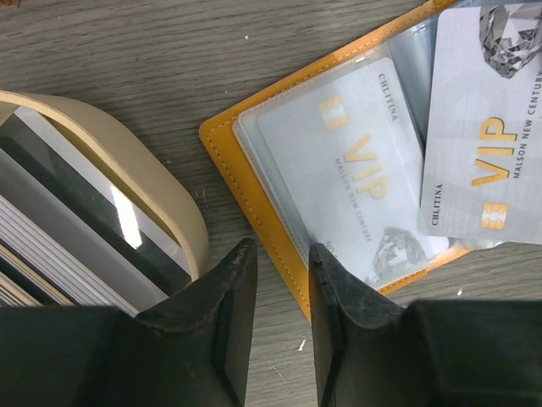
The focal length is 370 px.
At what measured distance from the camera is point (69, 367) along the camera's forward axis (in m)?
0.031

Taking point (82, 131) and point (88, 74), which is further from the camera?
point (88, 74)

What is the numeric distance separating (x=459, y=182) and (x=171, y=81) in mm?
116

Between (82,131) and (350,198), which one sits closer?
(82,131)

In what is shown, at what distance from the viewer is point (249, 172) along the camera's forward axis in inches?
5.59

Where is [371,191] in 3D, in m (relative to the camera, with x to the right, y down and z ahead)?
(0.040, -0.005, 0.143)

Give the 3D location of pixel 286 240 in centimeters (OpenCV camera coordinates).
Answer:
(0.7, 1.5, 15.0)

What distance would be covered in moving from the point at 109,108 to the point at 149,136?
17mm

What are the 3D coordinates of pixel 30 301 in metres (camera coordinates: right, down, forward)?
(-0.080, 0.033, 0.125)

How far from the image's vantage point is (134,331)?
0.132 ft

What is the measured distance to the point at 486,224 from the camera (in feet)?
0.461

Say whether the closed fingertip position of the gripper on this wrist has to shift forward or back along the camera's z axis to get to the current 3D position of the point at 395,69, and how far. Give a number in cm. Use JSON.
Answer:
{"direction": "back", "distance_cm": 1.9}

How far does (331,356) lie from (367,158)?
85 millimetres

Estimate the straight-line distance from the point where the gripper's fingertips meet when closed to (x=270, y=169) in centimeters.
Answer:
3.4

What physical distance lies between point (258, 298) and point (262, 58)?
0.100 metres

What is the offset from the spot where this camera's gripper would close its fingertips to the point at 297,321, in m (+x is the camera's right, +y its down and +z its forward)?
(0.008, 0.036, 0.019)

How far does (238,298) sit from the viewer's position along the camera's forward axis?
0.095 m

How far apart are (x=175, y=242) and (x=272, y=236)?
1.49 inches

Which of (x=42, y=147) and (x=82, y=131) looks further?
(x=42, y=147)

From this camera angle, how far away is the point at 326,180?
14.1 centimetres

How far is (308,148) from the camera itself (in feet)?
0.452

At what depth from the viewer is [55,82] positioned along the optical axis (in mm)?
137

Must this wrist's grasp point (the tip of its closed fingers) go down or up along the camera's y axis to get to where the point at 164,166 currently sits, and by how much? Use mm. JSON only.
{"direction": "up", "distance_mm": 33}

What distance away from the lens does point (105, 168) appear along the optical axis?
133 mm
